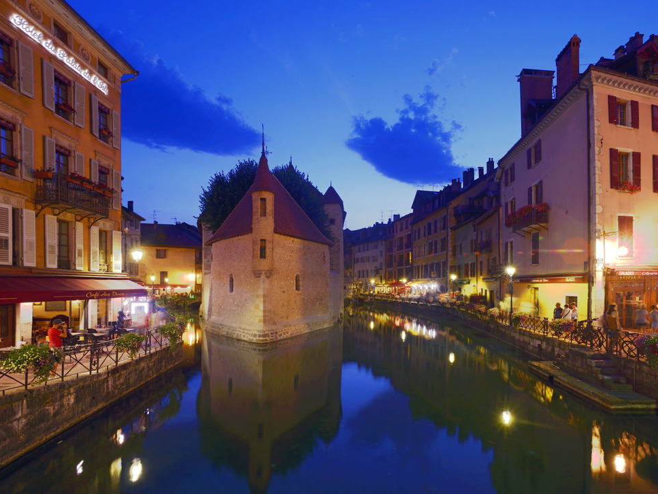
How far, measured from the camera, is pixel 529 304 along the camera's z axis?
23.9m

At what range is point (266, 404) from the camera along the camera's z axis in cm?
1300

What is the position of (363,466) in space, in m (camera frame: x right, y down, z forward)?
(0.77, 5.01, 9.04)

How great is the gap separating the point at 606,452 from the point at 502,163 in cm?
2267

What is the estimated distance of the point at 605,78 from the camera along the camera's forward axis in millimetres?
17308

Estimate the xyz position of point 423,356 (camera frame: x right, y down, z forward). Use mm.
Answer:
(4936, 5695, 20721)

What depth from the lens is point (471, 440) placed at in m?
10.3

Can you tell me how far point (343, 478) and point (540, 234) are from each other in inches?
741

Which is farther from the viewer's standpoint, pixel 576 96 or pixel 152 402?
pixel 576 96

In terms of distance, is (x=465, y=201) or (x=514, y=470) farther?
(x=465, y=201)

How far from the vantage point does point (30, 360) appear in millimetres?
8654

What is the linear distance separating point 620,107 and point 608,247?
6538 mm

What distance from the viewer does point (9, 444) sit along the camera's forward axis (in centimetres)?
801

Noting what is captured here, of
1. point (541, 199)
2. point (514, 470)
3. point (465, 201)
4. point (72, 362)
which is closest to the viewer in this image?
point (514, 470)

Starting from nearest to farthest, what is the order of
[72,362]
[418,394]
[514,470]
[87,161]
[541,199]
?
1. [514,470]
2. [72,362]
3. [418,394]
4. [87,161]
5. [541,199]

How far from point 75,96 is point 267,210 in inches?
431

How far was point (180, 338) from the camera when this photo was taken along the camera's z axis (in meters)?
18.2

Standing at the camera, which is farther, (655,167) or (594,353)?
(655,167)

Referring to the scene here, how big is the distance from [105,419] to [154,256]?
42405 millimetres

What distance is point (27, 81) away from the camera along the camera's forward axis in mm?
13710

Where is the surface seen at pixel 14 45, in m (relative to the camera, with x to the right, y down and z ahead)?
(-10.63, -6.81, 13.26)

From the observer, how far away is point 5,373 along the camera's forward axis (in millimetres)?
8369

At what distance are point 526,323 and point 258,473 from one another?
1627 cm
